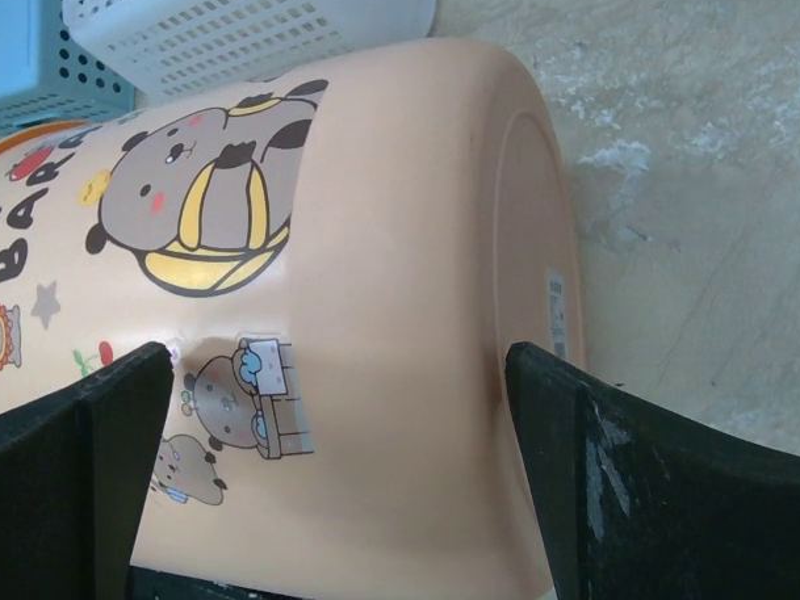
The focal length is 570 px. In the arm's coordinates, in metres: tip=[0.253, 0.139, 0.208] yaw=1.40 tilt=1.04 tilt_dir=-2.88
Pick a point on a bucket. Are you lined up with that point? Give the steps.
Bucket: pixel (304, 225)
Spot straight below the gripper: (338, 352)
Gap right in the picture ~ 0.001 m
Gap up in the picture ~ 0.032 m
Picture right, in the arm's axes = (cos(yaw), sin(yaw)) = (cos(1.40), sin(1.40)) = (0.170, 0.985)
Picture up, in the arm's axes = (-sin(yaw), cos(yaw)) = (-0.985, 0.170)
Move = gap right * picture right + gap up * picture up = 0.001 * (0.170, 0.985) + 0.032 * (-0.985, 0.170) = (-0.031, 0.006) m
Target = tip + move = (0.253, 0.139) + (-0.031, 0.006) = (0.222, 0.145) m
Distance to move = sqrt((-0.031)**2 + 0.006**2) = 0.032 m
Lined up (within 0.02 m)? 0.032 >= 0.02, so no
